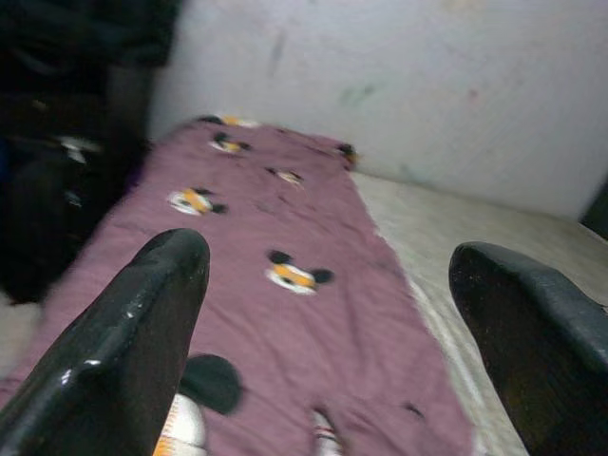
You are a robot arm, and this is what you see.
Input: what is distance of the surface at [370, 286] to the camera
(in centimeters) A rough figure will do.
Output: ~76 centimeters
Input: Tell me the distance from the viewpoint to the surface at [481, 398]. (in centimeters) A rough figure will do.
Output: ~60 centimeters
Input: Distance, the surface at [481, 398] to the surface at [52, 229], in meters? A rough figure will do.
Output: ~0.98 meters
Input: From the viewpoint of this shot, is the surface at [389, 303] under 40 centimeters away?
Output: no
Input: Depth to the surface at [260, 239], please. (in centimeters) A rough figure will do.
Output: ~81 centimeters
